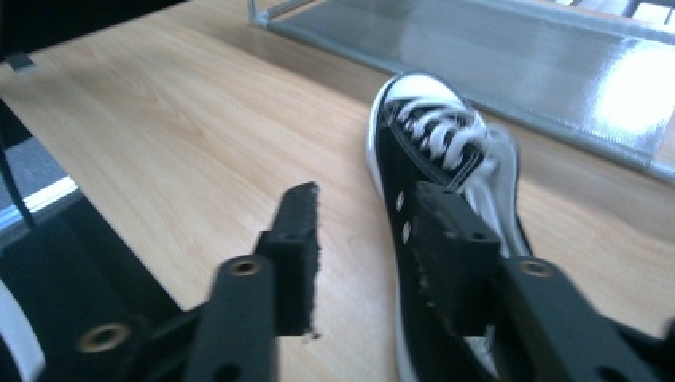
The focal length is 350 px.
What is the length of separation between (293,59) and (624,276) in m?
0.352

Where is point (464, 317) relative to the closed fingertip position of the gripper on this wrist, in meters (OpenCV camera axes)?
(0.019, 0.021, -0.038)

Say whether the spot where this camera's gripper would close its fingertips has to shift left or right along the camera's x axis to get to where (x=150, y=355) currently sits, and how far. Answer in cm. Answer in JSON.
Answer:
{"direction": "left", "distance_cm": 4.1}

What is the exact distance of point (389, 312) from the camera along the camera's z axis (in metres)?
0.195

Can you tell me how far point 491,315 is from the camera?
0.073m

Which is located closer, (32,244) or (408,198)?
(408,198)

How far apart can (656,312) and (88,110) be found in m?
0.470

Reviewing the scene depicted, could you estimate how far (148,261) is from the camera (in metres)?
0.222

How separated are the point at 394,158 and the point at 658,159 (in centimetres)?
21.9

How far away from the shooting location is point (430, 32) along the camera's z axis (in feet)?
1.389

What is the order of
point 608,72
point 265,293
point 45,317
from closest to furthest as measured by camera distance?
point 265,293
point 45,317
point 608,72

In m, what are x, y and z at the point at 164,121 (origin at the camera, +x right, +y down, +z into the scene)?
(-0.161, -0.064, 0.322)

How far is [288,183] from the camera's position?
0.263 m

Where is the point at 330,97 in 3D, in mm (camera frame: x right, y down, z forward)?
(-6, -91, 339)

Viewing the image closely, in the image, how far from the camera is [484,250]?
7.1cm

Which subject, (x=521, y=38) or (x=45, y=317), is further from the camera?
(x=521, y=38)

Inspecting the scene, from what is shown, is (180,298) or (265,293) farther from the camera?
(180,298)

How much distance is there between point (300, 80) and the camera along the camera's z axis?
363mm

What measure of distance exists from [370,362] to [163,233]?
0.523 ft

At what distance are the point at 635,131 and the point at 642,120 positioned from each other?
0.064 feet

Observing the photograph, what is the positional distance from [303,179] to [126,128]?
0.181m

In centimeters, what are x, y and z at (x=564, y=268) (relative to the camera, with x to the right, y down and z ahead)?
(13.9, 4.8, 21.0)

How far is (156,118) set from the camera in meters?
0.324

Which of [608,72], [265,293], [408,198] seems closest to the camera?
[265,293]

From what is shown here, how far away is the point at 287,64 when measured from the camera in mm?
385

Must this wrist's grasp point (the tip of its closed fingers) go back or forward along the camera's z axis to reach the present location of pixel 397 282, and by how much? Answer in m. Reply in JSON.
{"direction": "forward", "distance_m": 0.095}

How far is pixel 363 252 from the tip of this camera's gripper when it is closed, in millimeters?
115
